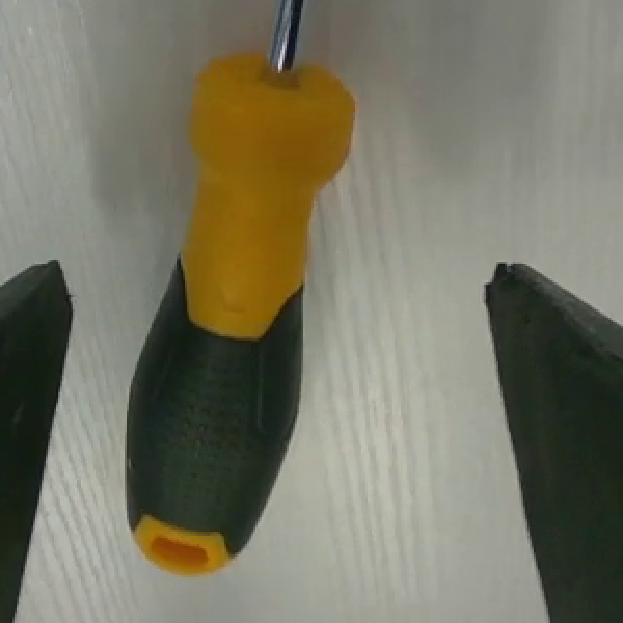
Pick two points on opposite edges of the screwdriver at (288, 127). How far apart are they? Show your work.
Actual size: about 2.6 cm
Opposite edges: (193, 109), (350, 140)
Size in pixels = sqrt((350 - 193)^2 + (140 - 109)^2) = 160 px
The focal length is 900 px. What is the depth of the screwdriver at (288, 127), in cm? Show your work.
Depth = focal length * actual size / size in pixels = 900 * 2.6 / 160 = 14.6 cm
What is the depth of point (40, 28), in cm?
15.1
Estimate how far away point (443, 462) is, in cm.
21.4
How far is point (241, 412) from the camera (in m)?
0.160
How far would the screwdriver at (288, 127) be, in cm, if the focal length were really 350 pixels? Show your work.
Depth = focal length * actual size / size in pixels = 350 * 2.6 / 160 = 5.7 cm
